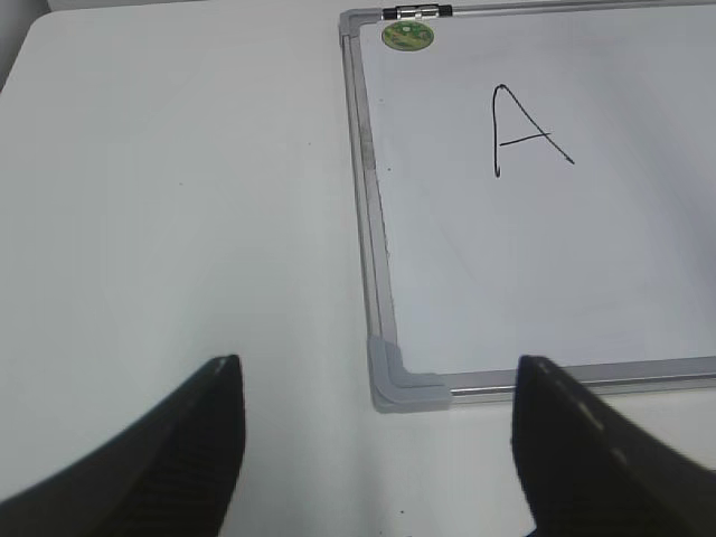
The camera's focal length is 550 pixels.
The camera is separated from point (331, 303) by 42 cm.
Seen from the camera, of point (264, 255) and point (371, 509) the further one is point (264, 255).
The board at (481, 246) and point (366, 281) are 10 cm apart.
